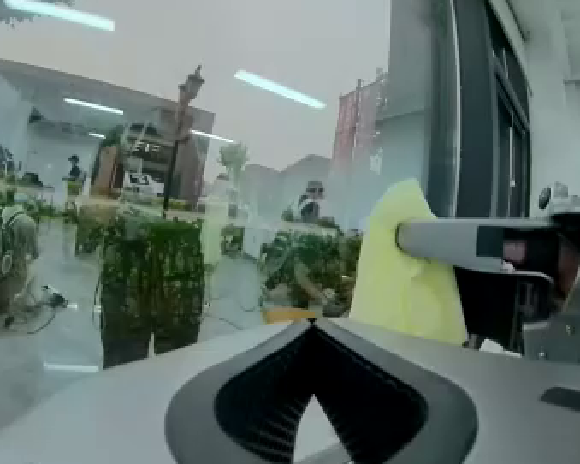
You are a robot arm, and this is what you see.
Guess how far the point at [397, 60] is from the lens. The point at [397, 60] sits about 853mm away.
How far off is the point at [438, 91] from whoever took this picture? The camera is 789mm from the point at [438, 91].
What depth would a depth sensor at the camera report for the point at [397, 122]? Close to 882mm.
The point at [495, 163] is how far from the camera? Roughly 664mm.
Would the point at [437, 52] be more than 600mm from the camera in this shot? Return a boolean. true
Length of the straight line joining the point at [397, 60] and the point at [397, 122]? It's about 272mm.
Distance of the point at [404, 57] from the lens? The depth is 851mm.
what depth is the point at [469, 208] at Close to 711mm.
